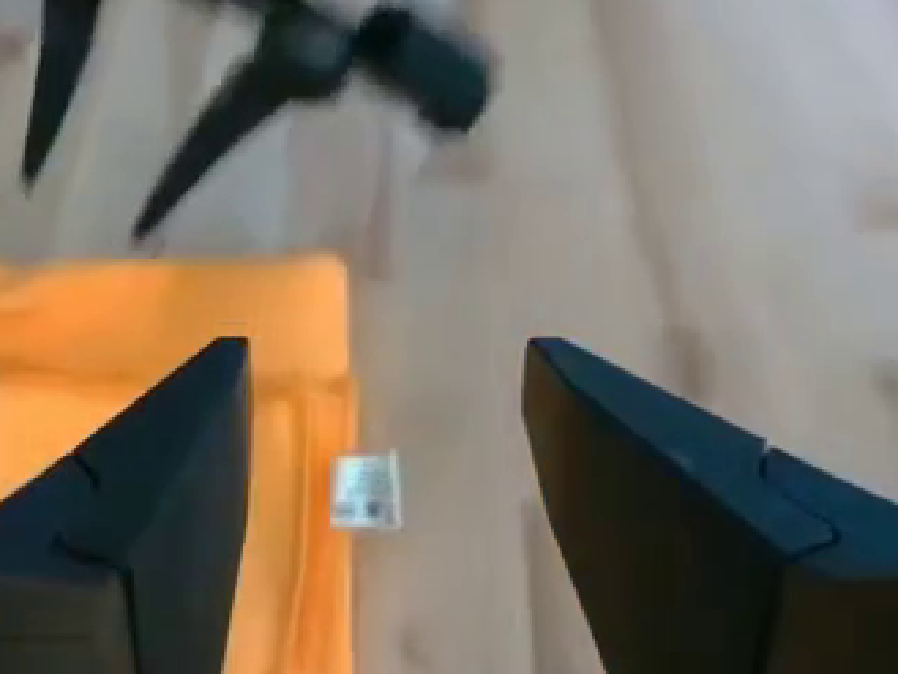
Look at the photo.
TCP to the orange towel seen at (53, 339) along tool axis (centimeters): 17.8
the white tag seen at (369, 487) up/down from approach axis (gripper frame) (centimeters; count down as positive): 11.8
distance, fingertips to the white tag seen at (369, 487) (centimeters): 18.0
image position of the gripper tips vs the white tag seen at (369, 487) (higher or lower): higher
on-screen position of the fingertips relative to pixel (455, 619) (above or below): above
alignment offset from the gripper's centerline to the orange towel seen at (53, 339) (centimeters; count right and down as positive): -10.5, 8.9
